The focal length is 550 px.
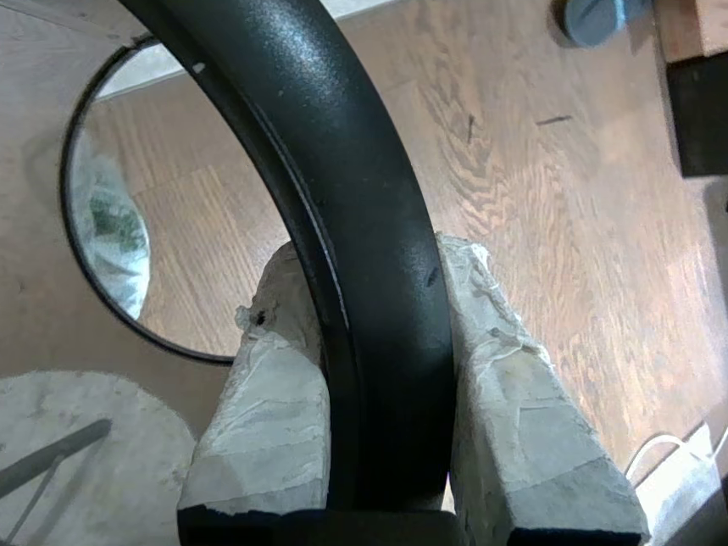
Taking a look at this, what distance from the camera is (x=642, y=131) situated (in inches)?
46.60

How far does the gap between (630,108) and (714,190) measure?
324 mm

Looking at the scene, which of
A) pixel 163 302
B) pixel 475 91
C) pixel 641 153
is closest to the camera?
pixel 163 302

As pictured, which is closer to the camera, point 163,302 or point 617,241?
point 163,302

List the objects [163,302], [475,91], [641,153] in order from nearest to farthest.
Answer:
[163,302] < [475,91] < [641,153]

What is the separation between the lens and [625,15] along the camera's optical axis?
3.739ft

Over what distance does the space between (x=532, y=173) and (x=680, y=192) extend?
425 mm

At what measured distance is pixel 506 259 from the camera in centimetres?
103.8

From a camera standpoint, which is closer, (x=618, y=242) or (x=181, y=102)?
(x=181, y=102)

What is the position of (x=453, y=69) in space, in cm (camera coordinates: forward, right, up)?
(98.9, 15.6, 35.9)

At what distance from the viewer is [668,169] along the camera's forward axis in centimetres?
122.6

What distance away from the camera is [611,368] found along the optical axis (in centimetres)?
116.9

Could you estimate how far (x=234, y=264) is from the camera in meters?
0.826

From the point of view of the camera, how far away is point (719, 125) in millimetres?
1138

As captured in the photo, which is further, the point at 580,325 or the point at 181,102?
the point at 580,325

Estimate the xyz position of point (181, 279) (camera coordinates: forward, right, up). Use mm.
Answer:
(786, -268, -10)

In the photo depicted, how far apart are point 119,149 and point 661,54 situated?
1.099m

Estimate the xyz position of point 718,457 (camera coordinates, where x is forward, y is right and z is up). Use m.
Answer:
(1.343, 0.841, -0.441)

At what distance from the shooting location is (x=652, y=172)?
1.203 meters

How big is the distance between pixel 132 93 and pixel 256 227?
25.6 cm

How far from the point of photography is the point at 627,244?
1.177 metres

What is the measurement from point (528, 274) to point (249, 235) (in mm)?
542

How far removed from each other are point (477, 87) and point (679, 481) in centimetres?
100.2
